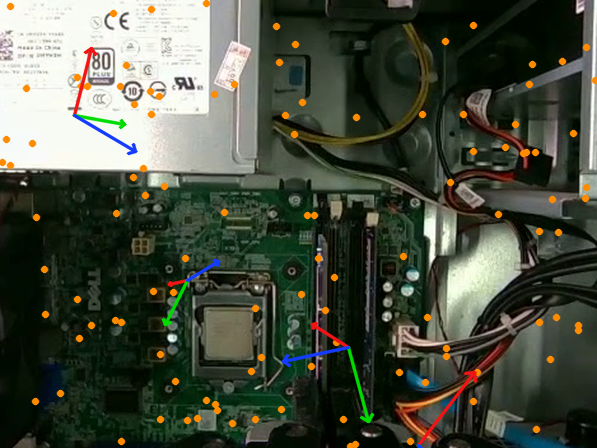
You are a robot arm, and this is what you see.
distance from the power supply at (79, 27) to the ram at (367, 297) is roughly 20.9 centimeters
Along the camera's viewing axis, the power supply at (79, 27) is 15.9 centimeters out.
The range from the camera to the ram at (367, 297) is 30.0 centimeters.
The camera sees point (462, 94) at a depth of 29.2 centimeters.
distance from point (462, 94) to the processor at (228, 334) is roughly 19.9 centimeters
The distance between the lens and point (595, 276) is 29.7 centimeters.
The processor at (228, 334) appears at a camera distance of 30.6 centimeters.
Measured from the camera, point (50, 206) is 29.8 centimeters away.
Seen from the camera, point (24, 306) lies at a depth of 25.4 centimeters.
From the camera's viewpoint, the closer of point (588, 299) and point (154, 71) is point (154, 71).
